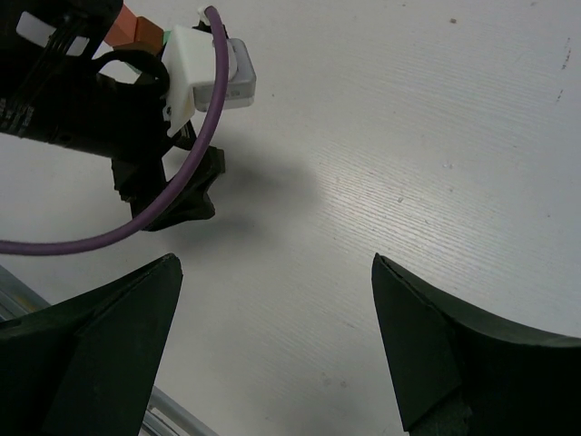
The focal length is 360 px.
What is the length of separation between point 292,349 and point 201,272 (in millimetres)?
127

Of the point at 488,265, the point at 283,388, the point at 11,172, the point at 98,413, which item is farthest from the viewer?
the point at 11,172

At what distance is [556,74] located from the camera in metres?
0.327

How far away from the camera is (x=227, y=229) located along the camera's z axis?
0.384 metres

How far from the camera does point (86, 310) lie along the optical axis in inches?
3.36

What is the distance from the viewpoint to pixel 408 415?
0.105 metres

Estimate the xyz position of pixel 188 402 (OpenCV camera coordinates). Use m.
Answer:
(-0.104, 0.182, 0.359)

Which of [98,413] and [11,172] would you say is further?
[11,172]

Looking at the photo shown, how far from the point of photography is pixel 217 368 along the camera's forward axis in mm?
358

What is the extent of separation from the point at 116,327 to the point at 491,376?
0.088 meters

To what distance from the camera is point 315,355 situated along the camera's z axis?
1.100 ft

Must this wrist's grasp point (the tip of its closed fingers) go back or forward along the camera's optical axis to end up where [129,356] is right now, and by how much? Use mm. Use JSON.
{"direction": "back", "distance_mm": 48}

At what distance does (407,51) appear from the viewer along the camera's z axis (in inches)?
14.56

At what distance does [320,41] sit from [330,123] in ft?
0.335

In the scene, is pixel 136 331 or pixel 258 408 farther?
pixel 258 408

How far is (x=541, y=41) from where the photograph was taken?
33.6 centimetres

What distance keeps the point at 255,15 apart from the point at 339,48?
0.390 feet

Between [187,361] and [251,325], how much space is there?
0.080 m

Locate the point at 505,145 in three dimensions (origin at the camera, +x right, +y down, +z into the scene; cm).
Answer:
(19.9, -7.2, 32.7)

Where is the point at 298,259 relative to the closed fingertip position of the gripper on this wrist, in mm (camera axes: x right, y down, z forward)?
(14, 19, 208)

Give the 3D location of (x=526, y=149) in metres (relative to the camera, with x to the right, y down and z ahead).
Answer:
(0.216, -0.068, 0.321)

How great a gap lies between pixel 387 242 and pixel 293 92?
0.196 metres

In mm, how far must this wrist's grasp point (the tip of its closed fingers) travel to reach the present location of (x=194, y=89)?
132

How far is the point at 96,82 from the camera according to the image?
22.9cm

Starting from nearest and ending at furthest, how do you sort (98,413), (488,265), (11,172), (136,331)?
1. (98,413)
2. (136,331)
3. (488,265)
4. (11,172)

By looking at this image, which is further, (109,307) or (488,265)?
(488,265)

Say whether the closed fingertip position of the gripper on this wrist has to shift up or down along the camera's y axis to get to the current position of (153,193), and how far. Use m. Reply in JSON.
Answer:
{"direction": "up", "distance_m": 0.041}
